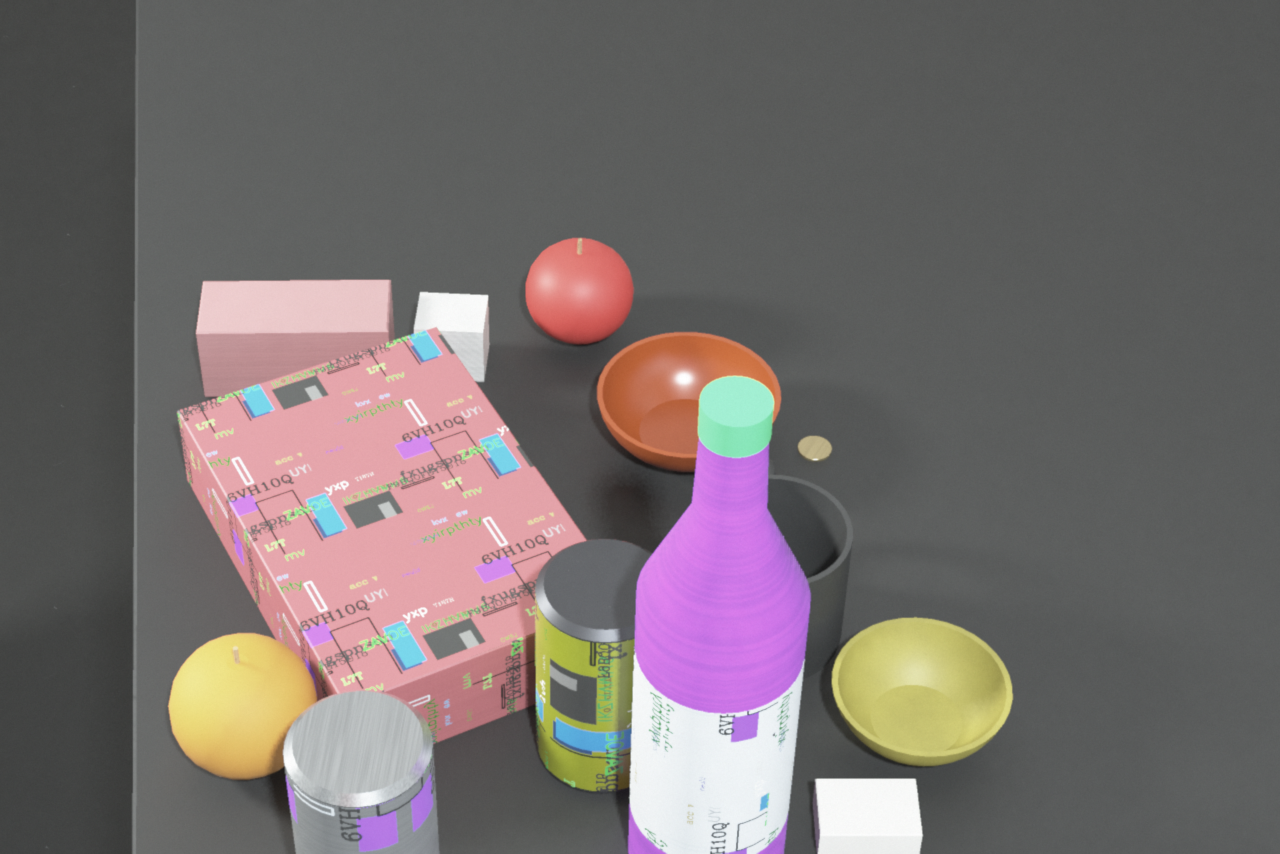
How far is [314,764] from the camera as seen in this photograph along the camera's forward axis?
1.06 metres

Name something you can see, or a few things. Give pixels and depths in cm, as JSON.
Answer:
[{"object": "bowl", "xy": [669, 392], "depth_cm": 140.8}]

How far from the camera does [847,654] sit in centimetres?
123.6

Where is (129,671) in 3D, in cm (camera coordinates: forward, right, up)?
(227.2, -48.0, -23.0)

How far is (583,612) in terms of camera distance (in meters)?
1.13

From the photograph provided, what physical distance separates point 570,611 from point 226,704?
17.6 centimetres

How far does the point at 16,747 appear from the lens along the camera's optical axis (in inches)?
86.78

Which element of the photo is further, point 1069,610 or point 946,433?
point 946,433

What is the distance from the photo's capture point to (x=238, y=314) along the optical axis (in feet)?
4.54

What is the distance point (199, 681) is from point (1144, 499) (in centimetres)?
54.0

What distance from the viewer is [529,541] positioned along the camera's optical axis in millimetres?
1253

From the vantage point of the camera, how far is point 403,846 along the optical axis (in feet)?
3.55

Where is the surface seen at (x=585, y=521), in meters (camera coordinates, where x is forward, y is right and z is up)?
(1.341, -0.030, -0.052)

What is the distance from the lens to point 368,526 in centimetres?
125.8

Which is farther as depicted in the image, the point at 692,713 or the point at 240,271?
the point at 240,271

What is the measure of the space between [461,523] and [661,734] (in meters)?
0.23

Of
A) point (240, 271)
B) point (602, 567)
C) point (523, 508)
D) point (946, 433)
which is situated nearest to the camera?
point (602, 567)

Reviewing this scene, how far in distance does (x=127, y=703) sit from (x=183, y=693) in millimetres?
1108
